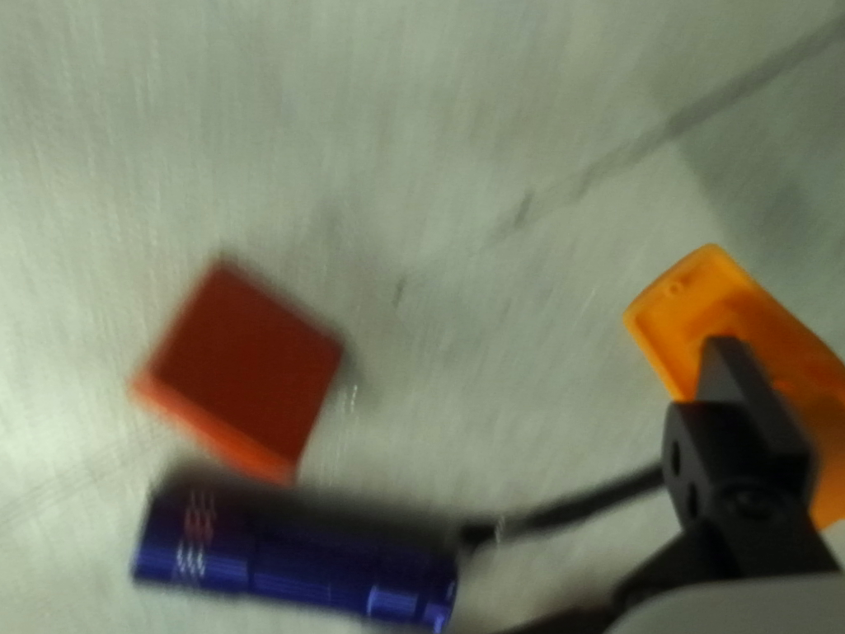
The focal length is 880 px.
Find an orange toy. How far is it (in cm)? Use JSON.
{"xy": [237, 373], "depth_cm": 20.5}
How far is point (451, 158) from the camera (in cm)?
21.6
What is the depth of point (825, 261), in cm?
24.4
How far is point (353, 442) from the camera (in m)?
0.245
